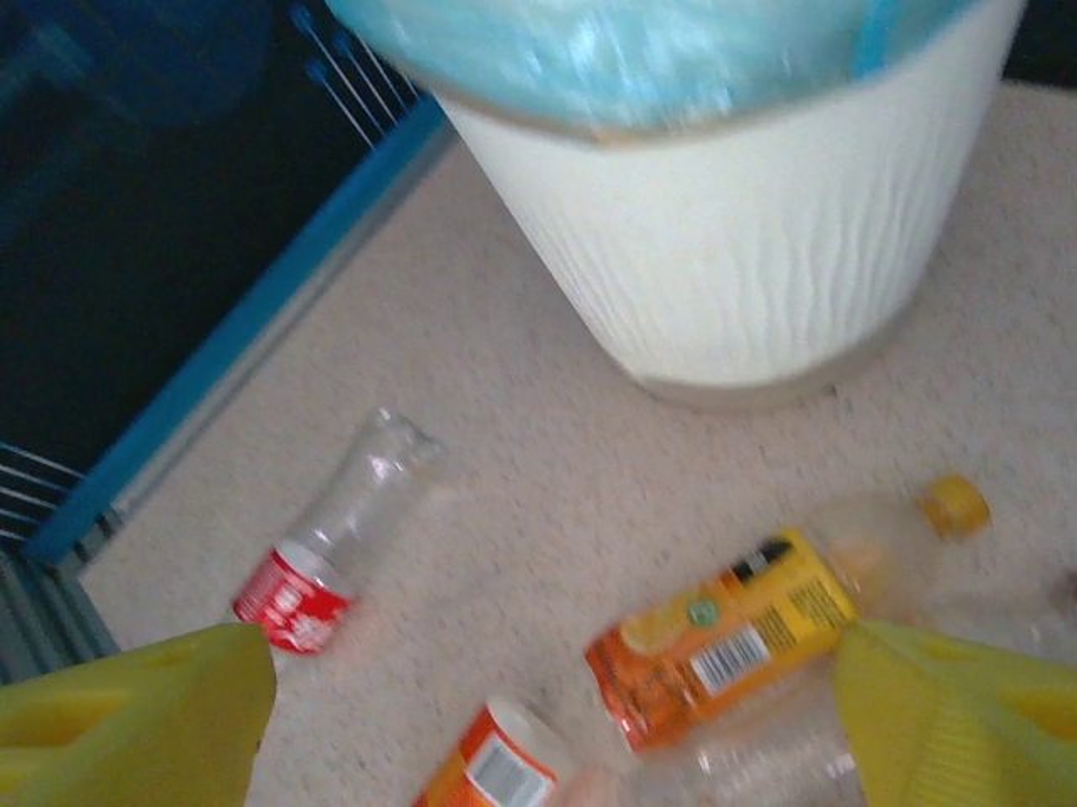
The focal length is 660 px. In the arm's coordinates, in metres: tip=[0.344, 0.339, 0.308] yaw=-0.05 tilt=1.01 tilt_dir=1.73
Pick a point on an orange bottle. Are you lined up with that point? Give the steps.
Orange bottle: pixel (724, 648)
Spot straight below the gripper: (735, 746)
Offset right in the image ≈ 0.006 m
Offset up in the image ≈ 0.038 m
Image right, in the arm's axes = (cos(yaw), sin(yaw)) = (cos(-0.05), sin(-0.05)) = (0.999, -0.050)
Image up, in the arm's axes = (-sin(yaw), cos(yaw)) = (0.050, 0.999)
Move = offset right · image right + offset up · image up = 0.006 · (0.999, -0.050) + 0.038 · (0.050, 0.999) = (0.008, 0.038) m
Target = tip + move = (0.344, 0.339) + (0.008, 0.038) = (0.352, 0.377) m
Distance to move = √(0.008² + 0.038²) = 0.039 m
Lined up (within 0.02 m)? 0.039 ≥ 0.02, so no
